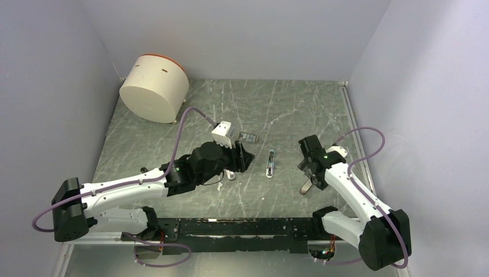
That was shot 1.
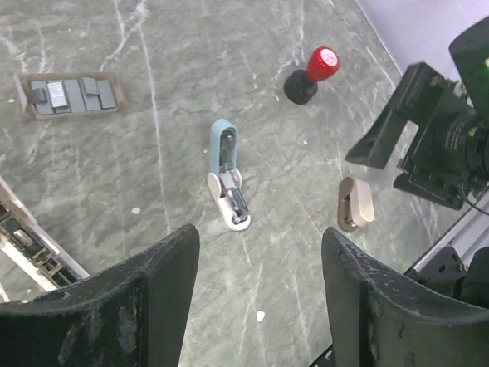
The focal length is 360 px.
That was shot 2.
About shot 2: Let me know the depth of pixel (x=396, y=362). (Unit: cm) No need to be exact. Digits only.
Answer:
6
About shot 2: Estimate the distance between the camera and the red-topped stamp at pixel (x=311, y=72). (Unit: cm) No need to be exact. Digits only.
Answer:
43
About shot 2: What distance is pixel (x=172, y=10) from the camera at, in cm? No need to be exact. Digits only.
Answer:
44
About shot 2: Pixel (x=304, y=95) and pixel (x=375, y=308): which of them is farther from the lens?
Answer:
pixel (x=304, y=95)
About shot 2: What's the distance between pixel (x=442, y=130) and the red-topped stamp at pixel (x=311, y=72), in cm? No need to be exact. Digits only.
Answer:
18
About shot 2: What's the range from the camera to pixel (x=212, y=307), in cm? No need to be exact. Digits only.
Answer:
34
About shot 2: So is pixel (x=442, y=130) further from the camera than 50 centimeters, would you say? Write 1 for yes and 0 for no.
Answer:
0
